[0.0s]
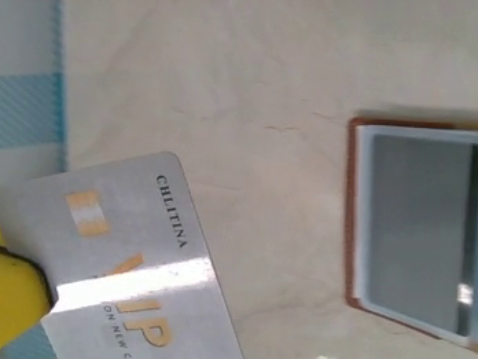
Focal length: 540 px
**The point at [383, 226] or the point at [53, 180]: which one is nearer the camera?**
the point at [53, 180]

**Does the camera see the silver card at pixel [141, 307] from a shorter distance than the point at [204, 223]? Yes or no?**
yes

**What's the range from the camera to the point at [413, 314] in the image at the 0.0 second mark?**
0.256 meters

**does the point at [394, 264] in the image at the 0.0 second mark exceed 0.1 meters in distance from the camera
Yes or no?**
yes

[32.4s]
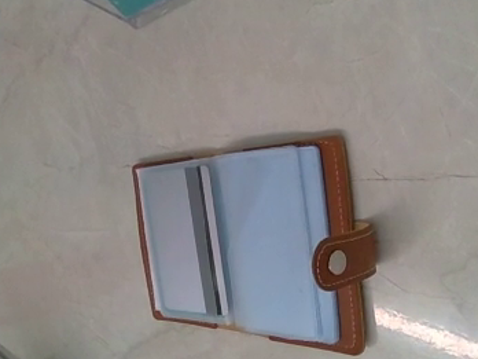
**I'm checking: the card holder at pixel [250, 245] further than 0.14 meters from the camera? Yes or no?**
yes

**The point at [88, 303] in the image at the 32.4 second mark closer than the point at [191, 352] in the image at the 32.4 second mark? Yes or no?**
no

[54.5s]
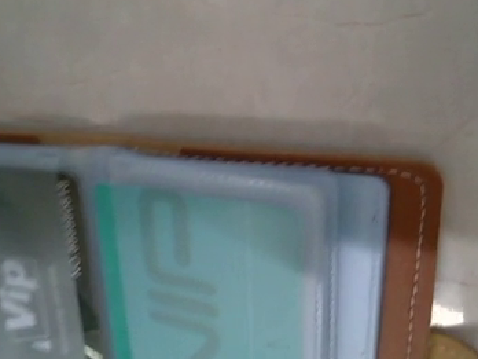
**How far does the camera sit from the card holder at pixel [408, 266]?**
0.118 meters

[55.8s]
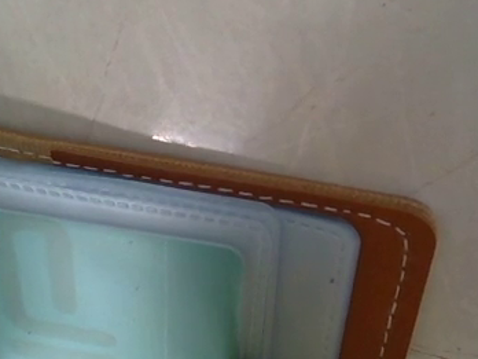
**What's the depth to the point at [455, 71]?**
0.065 meters

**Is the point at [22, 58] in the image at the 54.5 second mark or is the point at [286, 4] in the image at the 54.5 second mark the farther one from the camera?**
the point at [22, 58] in the image at the 54.5 second mark

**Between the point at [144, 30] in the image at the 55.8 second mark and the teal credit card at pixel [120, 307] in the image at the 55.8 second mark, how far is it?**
0.043 meters

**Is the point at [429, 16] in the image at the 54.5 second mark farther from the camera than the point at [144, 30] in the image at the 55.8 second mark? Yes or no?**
yes

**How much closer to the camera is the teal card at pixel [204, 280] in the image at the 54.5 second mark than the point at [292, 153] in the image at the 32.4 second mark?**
0.127 meters

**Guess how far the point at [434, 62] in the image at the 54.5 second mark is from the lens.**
0.106 meters

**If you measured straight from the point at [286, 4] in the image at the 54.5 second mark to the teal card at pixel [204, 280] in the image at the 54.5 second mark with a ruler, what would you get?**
0.066 meters

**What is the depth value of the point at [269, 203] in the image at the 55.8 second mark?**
0.079 meters

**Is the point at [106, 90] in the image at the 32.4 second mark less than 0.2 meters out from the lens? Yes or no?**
no

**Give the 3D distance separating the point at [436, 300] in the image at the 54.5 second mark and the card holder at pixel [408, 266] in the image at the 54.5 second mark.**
0.012 meters

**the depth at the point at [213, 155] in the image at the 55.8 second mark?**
0.080 meters

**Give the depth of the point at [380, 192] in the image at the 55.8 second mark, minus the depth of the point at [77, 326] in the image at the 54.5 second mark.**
-0.077 meters

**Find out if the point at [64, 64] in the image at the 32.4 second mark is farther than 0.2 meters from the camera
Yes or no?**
yes

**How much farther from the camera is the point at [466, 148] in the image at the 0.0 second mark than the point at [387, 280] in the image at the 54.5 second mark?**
0.103 meters

